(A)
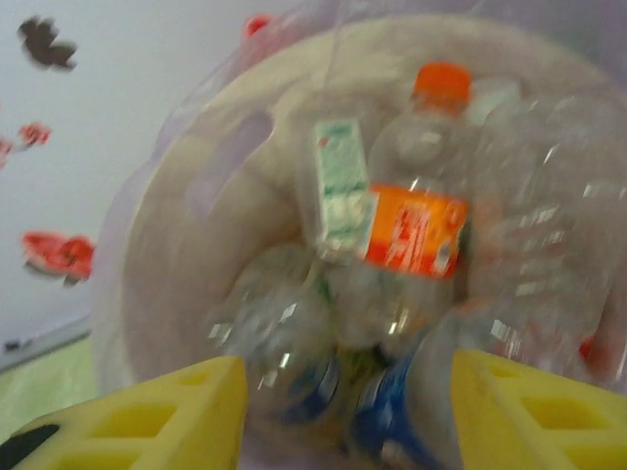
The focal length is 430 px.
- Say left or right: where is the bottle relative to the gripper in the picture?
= right
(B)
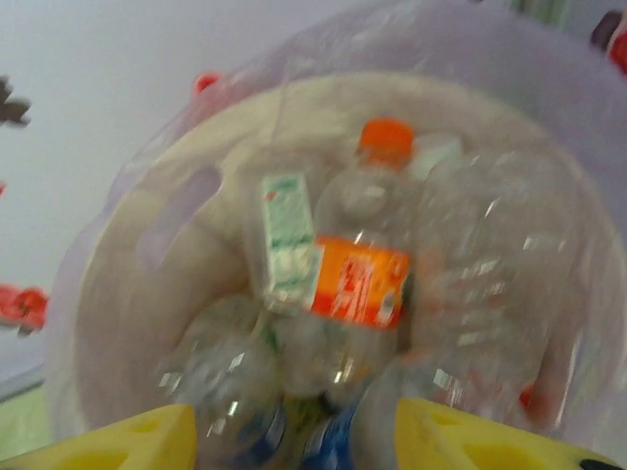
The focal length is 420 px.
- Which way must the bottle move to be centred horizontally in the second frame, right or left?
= left
